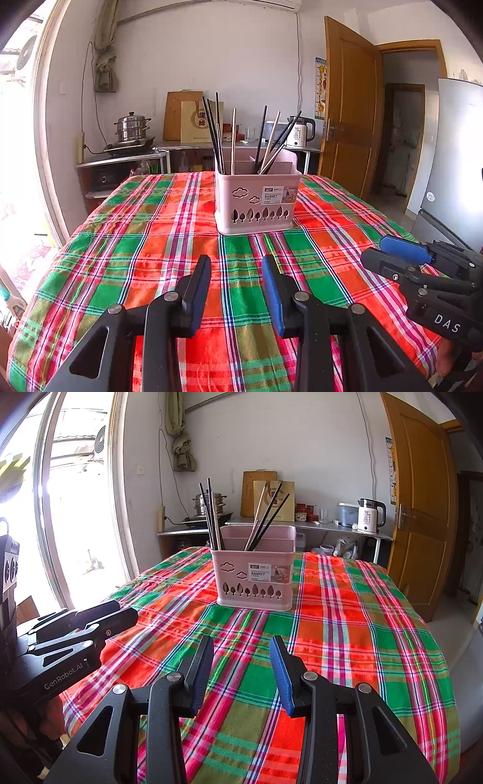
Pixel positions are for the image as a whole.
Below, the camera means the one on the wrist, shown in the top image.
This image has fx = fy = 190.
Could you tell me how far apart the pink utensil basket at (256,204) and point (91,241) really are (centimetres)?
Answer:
32
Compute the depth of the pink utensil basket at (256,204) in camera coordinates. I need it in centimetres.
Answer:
33
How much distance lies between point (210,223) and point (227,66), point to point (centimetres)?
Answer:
159
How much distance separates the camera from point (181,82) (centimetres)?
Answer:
139
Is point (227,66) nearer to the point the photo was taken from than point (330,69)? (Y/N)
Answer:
N
